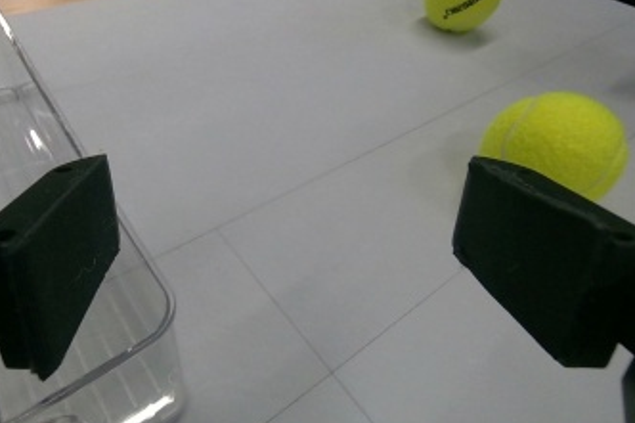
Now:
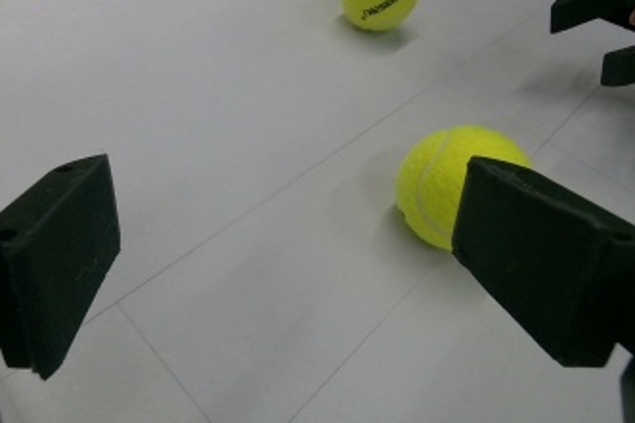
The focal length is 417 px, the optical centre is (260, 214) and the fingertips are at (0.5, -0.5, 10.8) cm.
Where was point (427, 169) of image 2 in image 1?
[514, 127]
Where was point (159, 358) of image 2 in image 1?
[253, 276]
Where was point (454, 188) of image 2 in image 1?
[540, 143]
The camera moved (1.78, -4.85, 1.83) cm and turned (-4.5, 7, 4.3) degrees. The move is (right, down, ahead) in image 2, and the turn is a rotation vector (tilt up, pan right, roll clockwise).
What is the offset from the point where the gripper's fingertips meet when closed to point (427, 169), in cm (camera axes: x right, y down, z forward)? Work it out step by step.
Same point in image 1: (514, 127)
Lens distortion: small
Without the rotation = (514, 127) rotated by (4.5, -7, -4.3) degrees = (445, 82)
Shift in y = 82 - 169 = -87 px
Pixels from centre = 82 - 214 = -132 px
Depth = (focal length · move down - pixels from centre · move ahead) / shift = (417 · (-4.85) - (-132) · 1.83) / (-87) = (-2022.45 - (-241.56)) / (-87) = -1780.89 / (-87) = 20.5 cm
Right of the camera = (x - centre x) · depth / focal length = (427 - 260) · 20.5 / 417 = 8.2 cm
Down from the camera = (y - centre y) · depth / focal length = (169 - 214) · 20.5 / 417 = -2.2 cm
Offset = (right, down, depth) - fingertips = (8.2, -2.2, 20.5) - (0.5, -0.5, 10.8) = (7.7, -1.7, 9.7) cm
Between the fingers? no
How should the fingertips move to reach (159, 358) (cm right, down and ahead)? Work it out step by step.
Same point in image 1: (253, 276)
Lens distortion: small
Without the rotation = (253, 276) rotated by (4.5, -7, -4.3) degrees = (205, 246)
Shift in y = 246 - 358 = -112 px
Pixels from centre = 246 - 214 = 32 px
Depth = (focal length · move down - pixels from centre · move ahead) / shift = (417 · (-4.85) - 32 · 1.83) / (-112) = (-2022.45 - 58.56) / (-112) = -2081.01 / (-112) = 18.6 cm
Right of the camera = (x - centre x) · depth / focal length = (159 - 260) · 18.6 / 417 = -4.5 cm
Down from the camera = (y - centre y) · depth / focal length = (358 - 214) · 18.6 / 417 = 6.4 cm
Offset = (right, down, depth) - fingertips = (-4.5, 6.4, 18.6) - (0.5, -0.5, 10.8) = (-5.0, 6.9, 7.8) cm
Between the fingers? no
